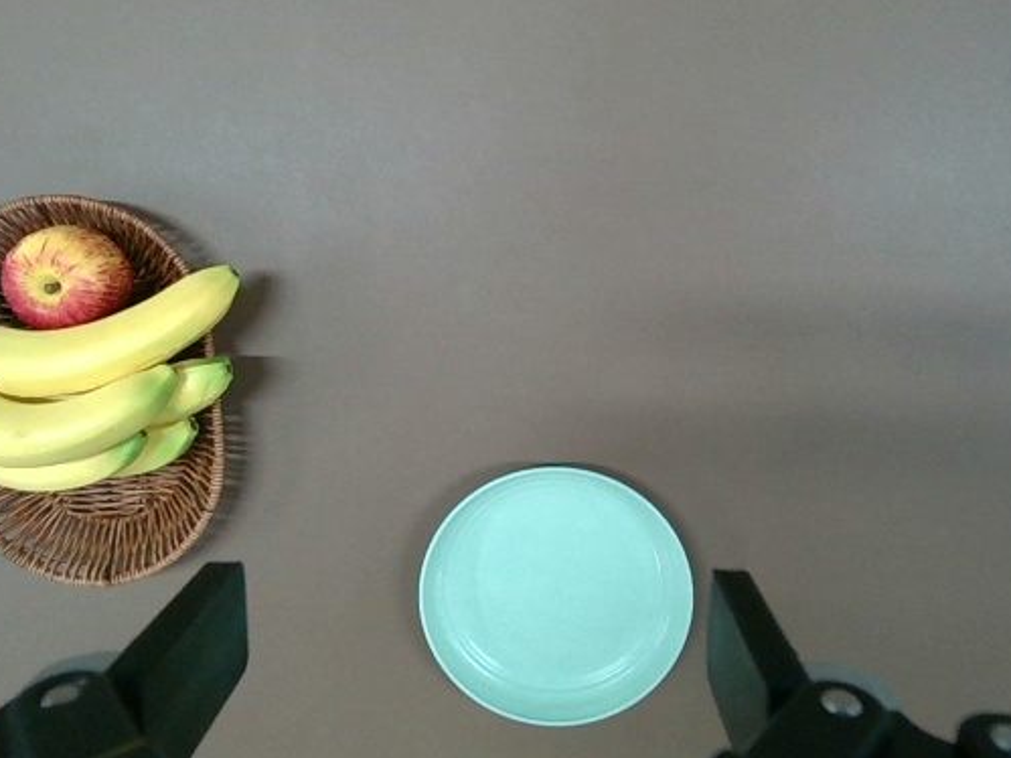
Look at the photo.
Robot gripper fingers open to 400 millimeters: is the pale mint-green plate at [556, 586] too wide to fit between them?
A) No B) Yes
A
In terms of the image's left and right, which way does the pale mint-green plate at [556, 586] go to reach the brown wicker basket at [110, 532]?
A) left B) right
A
